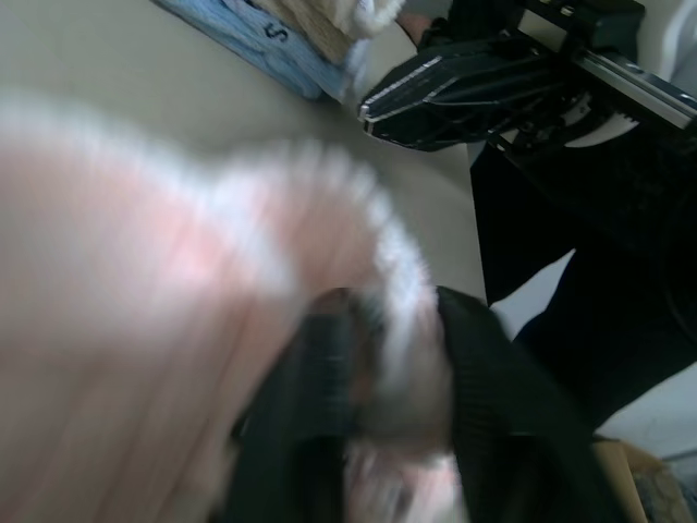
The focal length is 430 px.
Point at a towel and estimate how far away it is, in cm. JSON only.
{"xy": [241, 26], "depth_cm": 26.3}
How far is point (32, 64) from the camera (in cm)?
16.5
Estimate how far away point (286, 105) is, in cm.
26.6
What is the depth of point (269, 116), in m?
0.248
